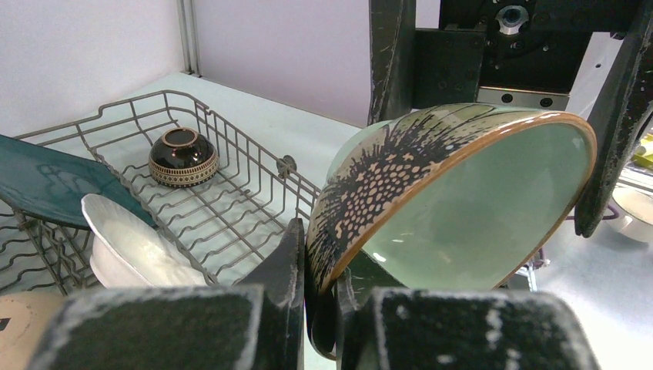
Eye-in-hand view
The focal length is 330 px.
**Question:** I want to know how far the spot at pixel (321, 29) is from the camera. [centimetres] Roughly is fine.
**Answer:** Around 74 cm.

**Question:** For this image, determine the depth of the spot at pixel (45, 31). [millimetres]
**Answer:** Around 537 mm.

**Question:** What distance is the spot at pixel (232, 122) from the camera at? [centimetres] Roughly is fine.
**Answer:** Around 70 cm.

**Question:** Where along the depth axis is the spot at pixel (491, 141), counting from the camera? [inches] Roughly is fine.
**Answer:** Around 3 in.

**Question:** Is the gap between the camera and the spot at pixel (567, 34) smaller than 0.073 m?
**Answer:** No.

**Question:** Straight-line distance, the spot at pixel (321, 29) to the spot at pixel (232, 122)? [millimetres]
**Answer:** Around 290 mm.

